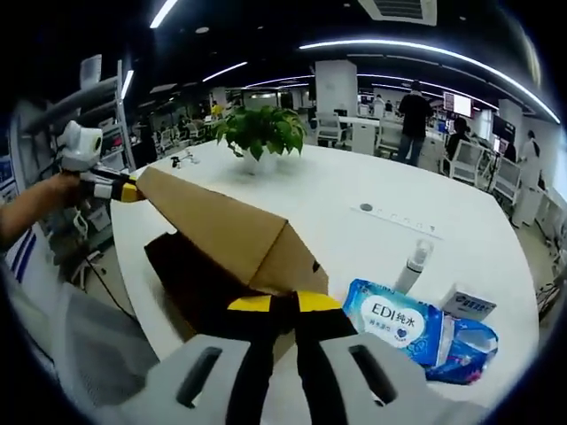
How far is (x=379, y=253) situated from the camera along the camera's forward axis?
1.169ft

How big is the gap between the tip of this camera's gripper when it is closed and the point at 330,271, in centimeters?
22.6

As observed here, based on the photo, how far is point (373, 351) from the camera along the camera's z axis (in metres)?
0.05

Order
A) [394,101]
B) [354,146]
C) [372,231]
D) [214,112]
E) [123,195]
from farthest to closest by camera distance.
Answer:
[214,112], [394,101], [354,146], [372,231], [123,195]

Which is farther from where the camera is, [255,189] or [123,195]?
[255,189]

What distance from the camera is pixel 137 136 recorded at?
4028 mm

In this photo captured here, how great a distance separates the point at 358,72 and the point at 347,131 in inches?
134.57

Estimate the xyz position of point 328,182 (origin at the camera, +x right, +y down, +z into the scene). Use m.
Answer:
(0.162, -0.097, 0.669)

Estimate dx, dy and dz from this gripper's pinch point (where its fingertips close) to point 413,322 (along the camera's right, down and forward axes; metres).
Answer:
(0.176, 0.109, 0.056)

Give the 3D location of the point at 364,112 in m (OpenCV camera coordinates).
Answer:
(2.318, -2.810, 4.500)

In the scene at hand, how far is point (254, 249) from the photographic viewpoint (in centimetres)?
8.9

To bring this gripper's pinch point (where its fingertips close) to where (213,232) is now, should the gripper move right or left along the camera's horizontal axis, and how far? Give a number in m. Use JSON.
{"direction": "left", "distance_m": 0.052}

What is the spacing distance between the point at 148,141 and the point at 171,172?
226.5 centimetres

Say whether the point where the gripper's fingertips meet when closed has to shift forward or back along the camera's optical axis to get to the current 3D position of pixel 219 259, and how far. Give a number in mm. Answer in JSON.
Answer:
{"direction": "back", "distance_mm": 38}

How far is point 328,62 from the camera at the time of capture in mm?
4141

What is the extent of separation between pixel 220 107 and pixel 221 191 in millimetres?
6373

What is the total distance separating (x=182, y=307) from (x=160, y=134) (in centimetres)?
646.4

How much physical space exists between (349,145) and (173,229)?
3238 mm

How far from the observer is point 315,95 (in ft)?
16.36

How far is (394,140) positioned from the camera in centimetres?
250.8

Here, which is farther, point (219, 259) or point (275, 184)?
point (275, 184)

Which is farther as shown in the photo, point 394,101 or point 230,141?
point 394,101

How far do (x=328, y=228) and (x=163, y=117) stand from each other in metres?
6.56

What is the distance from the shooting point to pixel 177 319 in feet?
0.80

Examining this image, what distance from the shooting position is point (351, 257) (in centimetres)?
35.8

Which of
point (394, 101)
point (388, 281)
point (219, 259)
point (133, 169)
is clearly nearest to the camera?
point (219, 259)

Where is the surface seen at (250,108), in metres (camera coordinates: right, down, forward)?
(-0.121, -0.361, 0.591)
